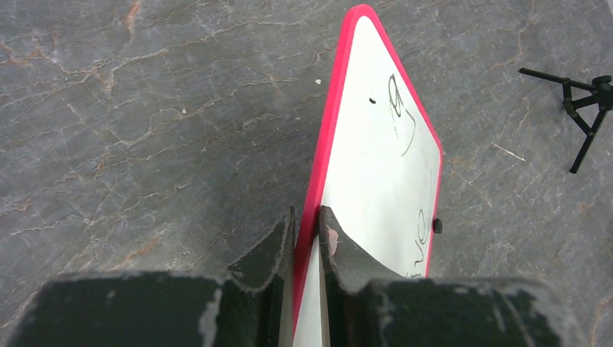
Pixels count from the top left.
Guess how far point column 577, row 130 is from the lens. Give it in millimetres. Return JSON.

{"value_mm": 519}

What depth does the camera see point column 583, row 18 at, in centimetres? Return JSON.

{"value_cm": 56.1}

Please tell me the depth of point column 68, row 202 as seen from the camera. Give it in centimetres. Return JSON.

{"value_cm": 28.3}

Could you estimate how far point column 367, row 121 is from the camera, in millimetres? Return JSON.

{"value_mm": 182}

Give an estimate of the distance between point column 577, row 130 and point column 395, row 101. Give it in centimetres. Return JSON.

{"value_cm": 48.8}

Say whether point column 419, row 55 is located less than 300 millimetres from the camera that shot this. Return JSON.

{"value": false}

